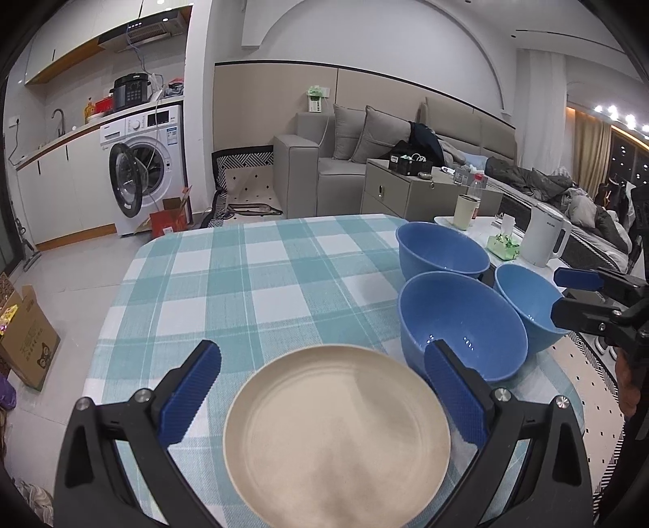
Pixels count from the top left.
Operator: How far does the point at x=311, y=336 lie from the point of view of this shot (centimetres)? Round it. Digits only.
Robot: 32
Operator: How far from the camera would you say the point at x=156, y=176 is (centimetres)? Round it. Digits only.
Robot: 126
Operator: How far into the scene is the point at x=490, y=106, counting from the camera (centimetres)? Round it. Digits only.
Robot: 211
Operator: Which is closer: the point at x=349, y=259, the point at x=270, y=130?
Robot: point at x=349, y=259
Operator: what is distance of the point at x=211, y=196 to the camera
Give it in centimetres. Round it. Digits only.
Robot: 169
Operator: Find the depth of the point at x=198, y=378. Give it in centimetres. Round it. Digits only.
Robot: 8
